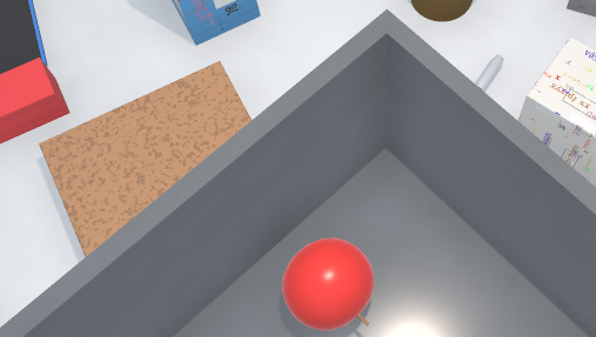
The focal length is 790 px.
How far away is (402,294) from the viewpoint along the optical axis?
0.580m

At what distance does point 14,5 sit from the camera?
0.710m

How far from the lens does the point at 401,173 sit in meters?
0.617

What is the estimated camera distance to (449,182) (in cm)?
56.6

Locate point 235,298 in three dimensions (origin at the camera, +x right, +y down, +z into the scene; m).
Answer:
(-0.046, 0.097, 0.591)

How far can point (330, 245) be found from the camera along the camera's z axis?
539mm

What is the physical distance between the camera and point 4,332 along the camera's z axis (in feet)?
1.396

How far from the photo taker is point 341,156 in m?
0.570

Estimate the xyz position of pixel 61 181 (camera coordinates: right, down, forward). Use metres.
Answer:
(-0.176, 0.010, 0.609)

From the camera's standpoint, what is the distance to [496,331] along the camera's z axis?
561 mm

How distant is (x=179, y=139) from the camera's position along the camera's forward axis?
61.4 centimetres
